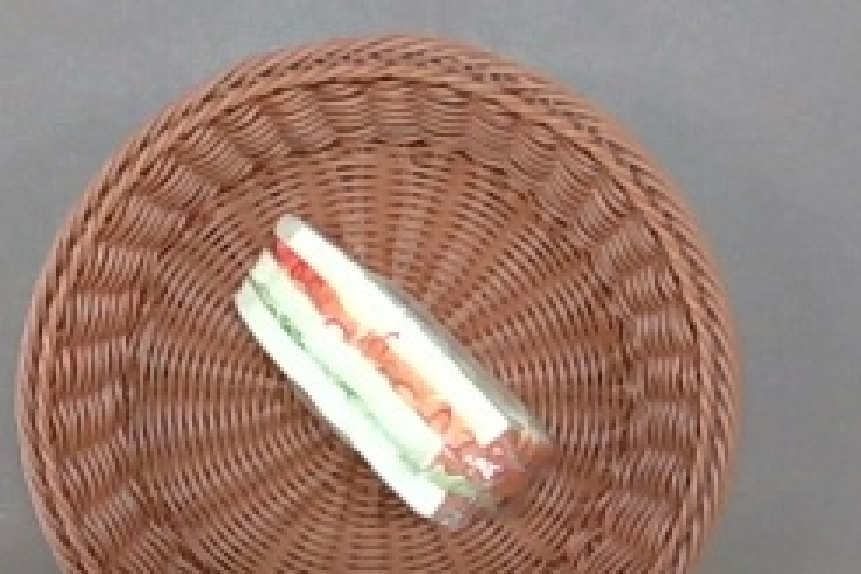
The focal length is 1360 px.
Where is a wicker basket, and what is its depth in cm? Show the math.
Location: (218, 526)
Edge pixels: (22, 395), (736, 395)
Size in the image = 736 - 22 = 714 px
Physical size ≈ 29.0 cm
Depth = focal length * physical size / size in the image = 1360 * 29.0 / 714 = 55.2 cm
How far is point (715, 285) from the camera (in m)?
0.536
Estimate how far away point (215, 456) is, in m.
0.604
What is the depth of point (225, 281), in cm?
59.0
